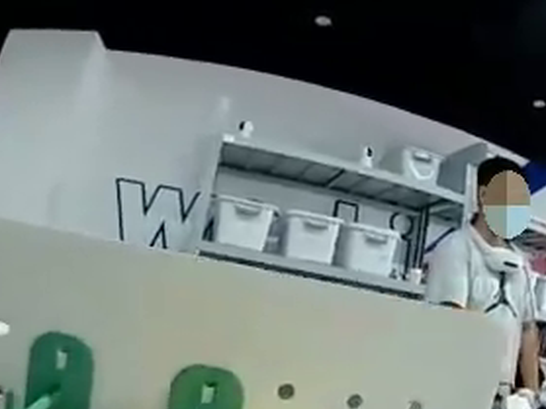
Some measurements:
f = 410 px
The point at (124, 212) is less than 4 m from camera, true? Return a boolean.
true
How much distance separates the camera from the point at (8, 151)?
The distance between the lens and the point at (8, 151) is 2.24 m.
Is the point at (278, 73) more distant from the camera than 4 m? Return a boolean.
false
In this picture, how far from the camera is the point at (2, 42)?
The distance between the lens and the point at (2, 42) is 2.60 m.
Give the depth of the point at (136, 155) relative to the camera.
The point at (136, 155) appears at a camera distance of 2.46 m.
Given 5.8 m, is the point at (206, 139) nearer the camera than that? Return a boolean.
true
